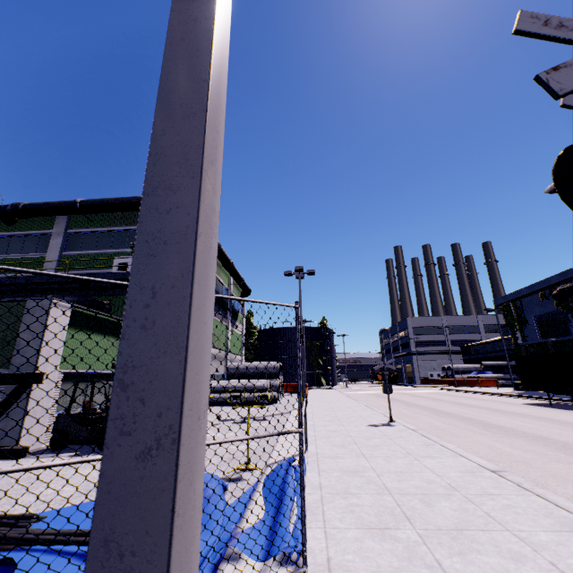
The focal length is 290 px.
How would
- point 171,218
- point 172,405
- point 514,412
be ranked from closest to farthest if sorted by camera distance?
1. point 172,405
2. point 171,218
3. point 514,412

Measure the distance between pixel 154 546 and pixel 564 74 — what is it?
3.35m

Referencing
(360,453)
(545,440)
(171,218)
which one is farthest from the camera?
(545,440)

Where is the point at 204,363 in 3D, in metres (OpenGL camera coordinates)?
(-0.23, -0.21, -0.79)

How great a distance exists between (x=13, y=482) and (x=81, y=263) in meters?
16.9

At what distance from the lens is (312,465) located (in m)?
6.96

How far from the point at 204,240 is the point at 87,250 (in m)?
24.2

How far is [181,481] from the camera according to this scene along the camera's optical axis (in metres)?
0.62

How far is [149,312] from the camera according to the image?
720 mm

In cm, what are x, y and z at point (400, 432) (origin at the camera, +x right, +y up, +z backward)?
(422, -541, -1059)

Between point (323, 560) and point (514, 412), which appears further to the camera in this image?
point (514, 412)

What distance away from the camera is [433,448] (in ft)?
27.0

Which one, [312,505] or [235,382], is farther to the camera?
[235,382]

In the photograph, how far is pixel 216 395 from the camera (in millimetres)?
23781

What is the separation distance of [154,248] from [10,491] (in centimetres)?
878

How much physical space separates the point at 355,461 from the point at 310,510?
119 inches

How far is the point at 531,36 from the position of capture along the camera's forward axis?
2.24 metres

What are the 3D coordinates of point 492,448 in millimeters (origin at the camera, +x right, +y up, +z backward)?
(6674, -5226, -9266)

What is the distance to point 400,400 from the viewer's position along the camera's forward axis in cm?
2650

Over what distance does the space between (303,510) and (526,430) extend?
1358 centimetres

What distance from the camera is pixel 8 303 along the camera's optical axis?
10.8 m

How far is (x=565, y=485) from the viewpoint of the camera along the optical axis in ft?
20.1

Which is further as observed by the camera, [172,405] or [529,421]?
[529,421]
